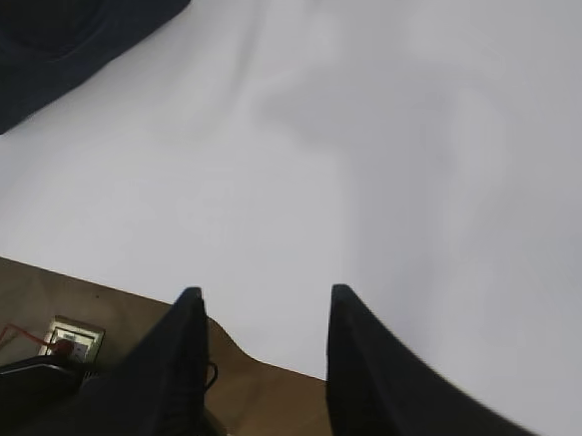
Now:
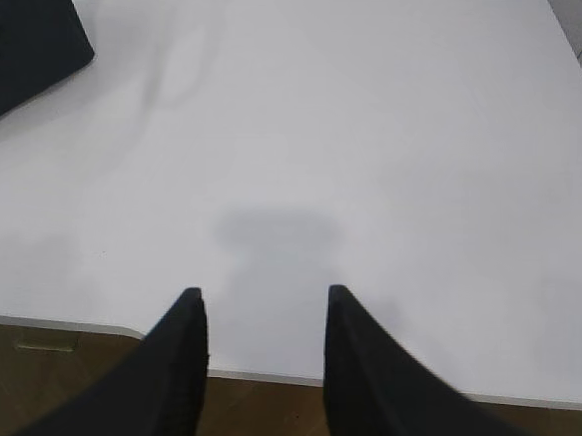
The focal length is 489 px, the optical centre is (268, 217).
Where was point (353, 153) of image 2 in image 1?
[440, 157]
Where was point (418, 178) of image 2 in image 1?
[499, 198]
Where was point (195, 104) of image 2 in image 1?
[289, 72]
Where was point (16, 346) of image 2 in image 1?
hidden
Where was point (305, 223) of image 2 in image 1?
[373, 232]
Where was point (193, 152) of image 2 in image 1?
[279, 133]
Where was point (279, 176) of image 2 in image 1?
[358, 174]
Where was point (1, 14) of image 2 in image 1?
out of view
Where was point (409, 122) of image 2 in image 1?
[510, 126]
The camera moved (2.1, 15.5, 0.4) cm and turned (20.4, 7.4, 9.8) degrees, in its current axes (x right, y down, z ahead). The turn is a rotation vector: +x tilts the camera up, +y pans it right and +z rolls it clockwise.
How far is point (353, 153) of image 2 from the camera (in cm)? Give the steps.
In image 1: (440, 157)
Lens distortion: small
With the camera's turn undone = (440, 157) rotated by (-20.4, -7.4, -9.8) degrees = (375, 309)
Disparity in y = 309 - 153 = 156 px
Pixels from centre = 309 - 217 = 92 px
Depth = (focal length * move down - pixels from centre * move ahead) / disparity = (489 * 15.5 - 92 * 0.4) / 156 = (7579.5 - 36.8) / 156 = 7542.7 / 156 = 48.4 cm
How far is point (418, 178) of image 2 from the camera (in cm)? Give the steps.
In image 1: (499, 198)
Lens distortion: small
With the camera's turn undone = (499, 198) rotated by (-20.4, -7.4, -9.8) degrees = (441, 339)
Disparity in y = 339 - 178 = 161 px
Pixels from centre = 339 - 217 = 122 px
Depth = (focal length * move down - pixels from centre * move ahead) / disparity = (489 * 15.5 - 122 * 0.4) / 161 = (7579.5 - 48.8) / 161 = 7530.7 / 161 = 46.8 cm
